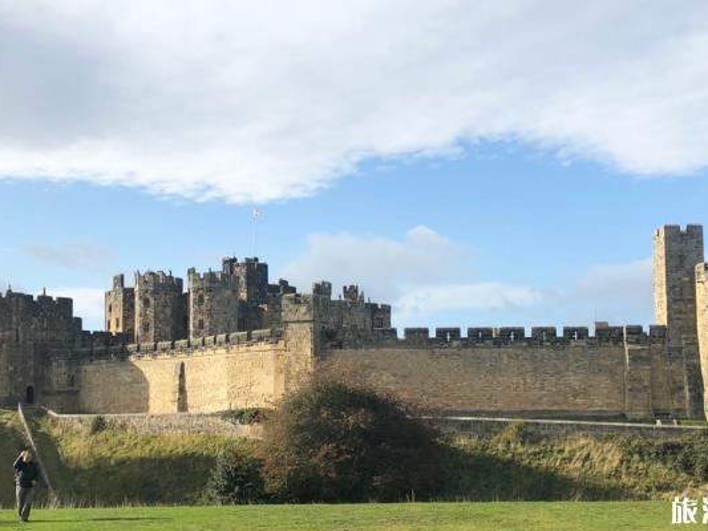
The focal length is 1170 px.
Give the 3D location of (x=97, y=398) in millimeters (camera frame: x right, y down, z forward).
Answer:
(-13928, 7255, 63688)

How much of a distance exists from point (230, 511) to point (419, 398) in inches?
836

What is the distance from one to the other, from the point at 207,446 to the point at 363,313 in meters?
20.7

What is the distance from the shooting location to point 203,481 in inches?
1742

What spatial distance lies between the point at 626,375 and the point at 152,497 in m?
19.4

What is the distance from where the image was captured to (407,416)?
135ft

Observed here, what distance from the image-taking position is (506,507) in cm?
2819

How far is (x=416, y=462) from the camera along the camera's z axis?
125ft

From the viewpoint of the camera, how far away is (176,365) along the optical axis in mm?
59029

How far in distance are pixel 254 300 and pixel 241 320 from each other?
2180 millimetres

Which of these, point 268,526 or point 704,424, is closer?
point 268,526

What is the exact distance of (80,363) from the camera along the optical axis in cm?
6477

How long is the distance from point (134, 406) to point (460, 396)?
20177 mm

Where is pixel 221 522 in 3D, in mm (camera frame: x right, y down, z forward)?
(-2807, 5434, 24742)

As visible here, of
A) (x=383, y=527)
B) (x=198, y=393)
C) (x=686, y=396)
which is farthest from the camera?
(x=198, y=393)

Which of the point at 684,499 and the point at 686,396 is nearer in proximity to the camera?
the point at 684,499

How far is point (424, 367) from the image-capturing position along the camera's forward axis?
49.5 m

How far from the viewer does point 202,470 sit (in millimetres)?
45205

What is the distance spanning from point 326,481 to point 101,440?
17122 mm

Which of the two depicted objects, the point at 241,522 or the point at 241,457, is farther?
the point at 241,457

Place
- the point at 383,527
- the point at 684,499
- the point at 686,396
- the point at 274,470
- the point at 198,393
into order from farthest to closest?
the point at 198,393 > the point at 686,396 > the point at 274,470 > the point at 684,499 > the point at 383,527

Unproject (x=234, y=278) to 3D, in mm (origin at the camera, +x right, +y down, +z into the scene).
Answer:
(-6667, 705, 65280)

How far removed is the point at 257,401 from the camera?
52.5m
